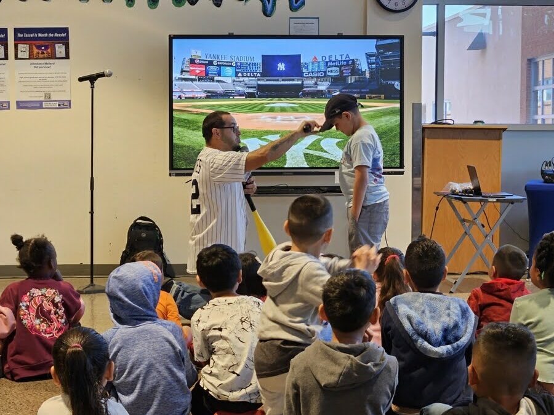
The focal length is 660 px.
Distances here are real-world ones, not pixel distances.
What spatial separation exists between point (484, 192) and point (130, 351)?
4225mm

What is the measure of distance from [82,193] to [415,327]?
426 centimetres

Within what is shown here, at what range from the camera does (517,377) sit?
59.2 inches

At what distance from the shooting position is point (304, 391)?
173cm

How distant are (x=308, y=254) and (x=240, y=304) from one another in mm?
380

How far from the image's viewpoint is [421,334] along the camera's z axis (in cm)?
215

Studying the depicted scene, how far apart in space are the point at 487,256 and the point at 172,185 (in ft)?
9.32

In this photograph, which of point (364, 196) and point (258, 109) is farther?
point (258, 109)

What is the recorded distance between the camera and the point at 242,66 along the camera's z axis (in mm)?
5587

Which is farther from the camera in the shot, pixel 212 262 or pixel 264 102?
pixel 264 102

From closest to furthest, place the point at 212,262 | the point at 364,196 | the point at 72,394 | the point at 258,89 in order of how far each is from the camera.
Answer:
the point at 72,394 → the point at 212,262 → the point at 364,196 → the point at 258,89

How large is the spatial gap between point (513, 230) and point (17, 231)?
4.61m

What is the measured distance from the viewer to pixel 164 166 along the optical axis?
5.80 m

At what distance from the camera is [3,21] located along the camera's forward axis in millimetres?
5662

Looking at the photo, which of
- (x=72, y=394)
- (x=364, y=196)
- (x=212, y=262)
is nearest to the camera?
(x=72, y=394)

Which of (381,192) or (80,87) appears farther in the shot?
(80,87)

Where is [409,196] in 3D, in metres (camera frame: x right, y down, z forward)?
(1.16, -0.10, 5.82)

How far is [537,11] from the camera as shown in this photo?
251 inches

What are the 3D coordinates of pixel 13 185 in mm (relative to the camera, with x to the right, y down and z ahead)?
(-2302, -188, 5780)

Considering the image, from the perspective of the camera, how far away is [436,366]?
2.18 metres

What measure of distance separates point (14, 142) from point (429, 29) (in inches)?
156

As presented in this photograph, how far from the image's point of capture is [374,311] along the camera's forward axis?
1799 mm

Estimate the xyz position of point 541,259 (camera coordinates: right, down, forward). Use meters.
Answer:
(0.99, 0.19, 2.49)
